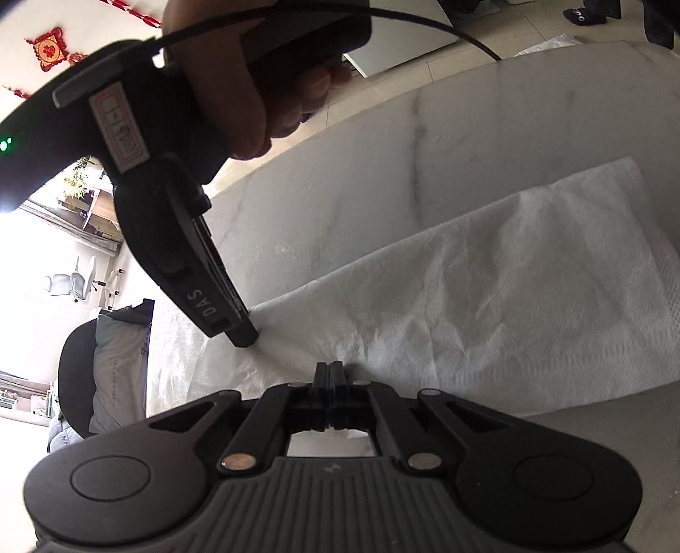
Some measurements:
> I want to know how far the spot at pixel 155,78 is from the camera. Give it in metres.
Approx. 0.08 m.
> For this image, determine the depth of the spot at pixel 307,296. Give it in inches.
Approx. 8 in.
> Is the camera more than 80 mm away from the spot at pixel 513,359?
Yes.
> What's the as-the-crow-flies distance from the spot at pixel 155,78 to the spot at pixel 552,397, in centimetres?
Approx. 20 cm.
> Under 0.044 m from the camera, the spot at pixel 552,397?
No.
